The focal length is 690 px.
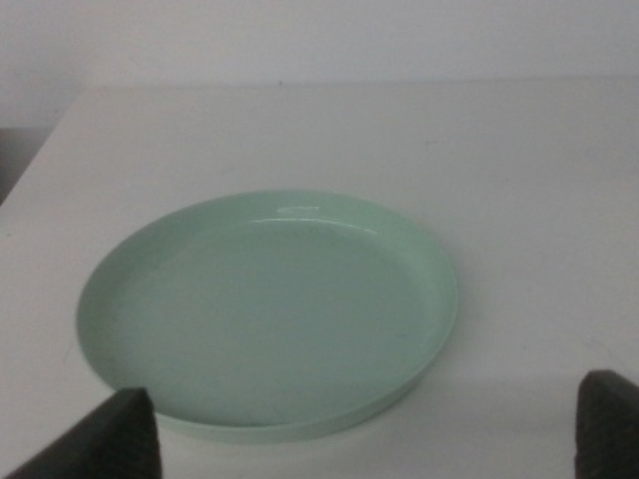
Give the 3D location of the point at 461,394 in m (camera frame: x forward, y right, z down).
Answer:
(0.292, 0.061, 0.067)

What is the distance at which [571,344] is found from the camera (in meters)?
0.314

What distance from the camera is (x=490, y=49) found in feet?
1.902

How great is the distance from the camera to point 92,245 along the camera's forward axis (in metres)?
0.410

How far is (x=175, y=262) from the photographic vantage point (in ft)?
1.268

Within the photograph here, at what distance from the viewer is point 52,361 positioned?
0.326 meters

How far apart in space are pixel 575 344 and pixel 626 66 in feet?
1.199

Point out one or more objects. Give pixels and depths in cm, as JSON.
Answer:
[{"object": "mint green bowl", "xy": [270, 309], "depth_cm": 34.6}]

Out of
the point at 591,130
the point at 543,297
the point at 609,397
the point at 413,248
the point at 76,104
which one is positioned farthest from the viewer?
the point at 76,104

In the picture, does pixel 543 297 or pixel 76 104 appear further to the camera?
pixel 76 104

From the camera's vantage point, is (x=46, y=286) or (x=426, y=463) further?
(x=46, y=286)

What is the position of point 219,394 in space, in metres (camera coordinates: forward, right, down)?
(0.299, -0.043, 0.067)

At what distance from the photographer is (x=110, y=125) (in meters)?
0.558

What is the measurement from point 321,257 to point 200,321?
3.07 inches

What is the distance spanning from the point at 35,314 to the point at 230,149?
202 millimetres

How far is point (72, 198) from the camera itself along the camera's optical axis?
460 millimetres

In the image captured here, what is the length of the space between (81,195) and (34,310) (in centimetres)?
12.4

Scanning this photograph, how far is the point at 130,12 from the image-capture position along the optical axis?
574 mm
